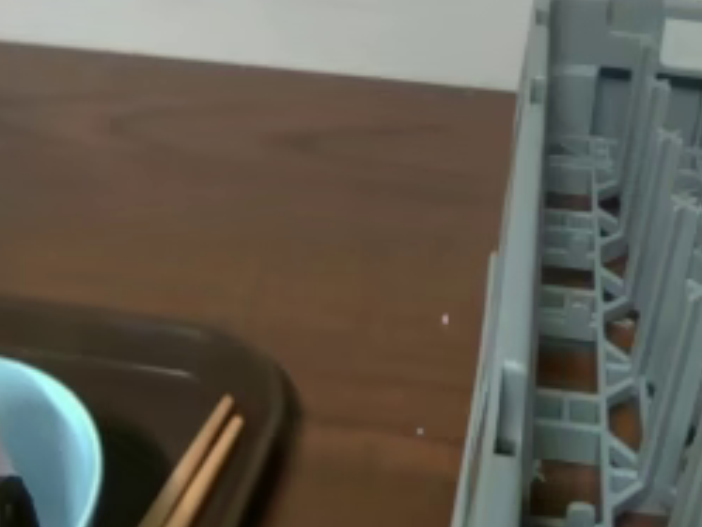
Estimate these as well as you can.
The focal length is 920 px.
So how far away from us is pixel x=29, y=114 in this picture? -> ~22.3 in
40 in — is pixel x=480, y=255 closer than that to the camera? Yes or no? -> Yes
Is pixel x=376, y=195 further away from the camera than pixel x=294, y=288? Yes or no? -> Yes
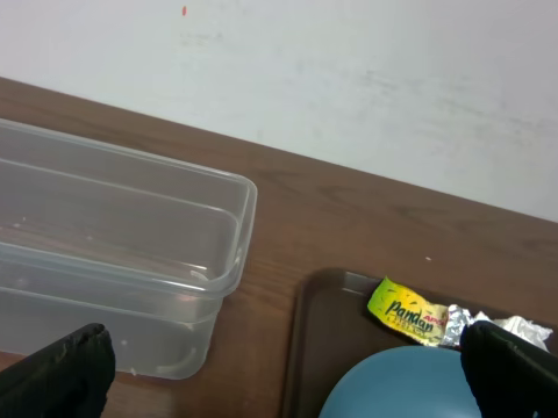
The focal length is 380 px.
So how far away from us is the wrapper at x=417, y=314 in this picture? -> ~13.0 in
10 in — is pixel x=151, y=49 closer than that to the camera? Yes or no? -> No
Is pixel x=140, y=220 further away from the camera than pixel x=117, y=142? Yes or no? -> No
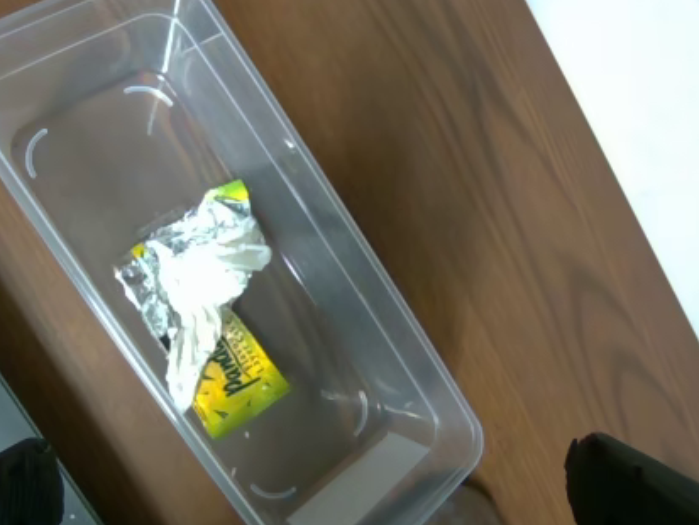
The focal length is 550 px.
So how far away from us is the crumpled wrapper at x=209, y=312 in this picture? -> ~12.1 in
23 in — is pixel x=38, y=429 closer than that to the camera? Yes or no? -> Yes
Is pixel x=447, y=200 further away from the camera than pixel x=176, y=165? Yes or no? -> Yes
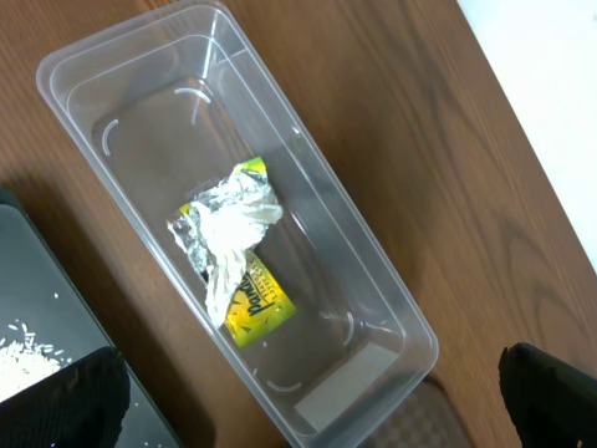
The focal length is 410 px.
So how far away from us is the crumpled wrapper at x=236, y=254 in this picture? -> ~12.4 in
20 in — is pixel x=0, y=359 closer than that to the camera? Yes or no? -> Yes
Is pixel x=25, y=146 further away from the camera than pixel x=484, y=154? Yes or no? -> No
